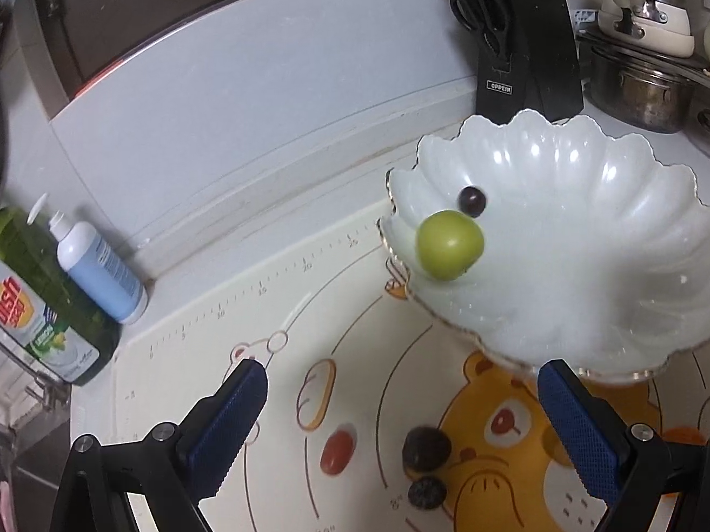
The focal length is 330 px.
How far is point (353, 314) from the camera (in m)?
0.262
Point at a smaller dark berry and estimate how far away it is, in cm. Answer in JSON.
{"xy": [426, 493], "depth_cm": 15.4}
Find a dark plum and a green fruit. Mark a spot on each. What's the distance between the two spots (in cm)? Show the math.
Dark plum: at (426, 450), depth ~ 16.6 cm
Green fruit: at (451, 246), depth ~ 23.0 cm
Gap in the image plane ~ 11.9 cm
Depth gap = 23.0 - 16.6 = 6.4 cm
Straight-line distance = sqrt(gap in the image plane**2 + depth gap**2) = sqrt(11.9**2 + 6.4**2) = 13.5 cm
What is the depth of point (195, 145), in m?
0.300
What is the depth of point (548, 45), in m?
0.311
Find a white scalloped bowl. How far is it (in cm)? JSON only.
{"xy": [650, 235], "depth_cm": 24.3}
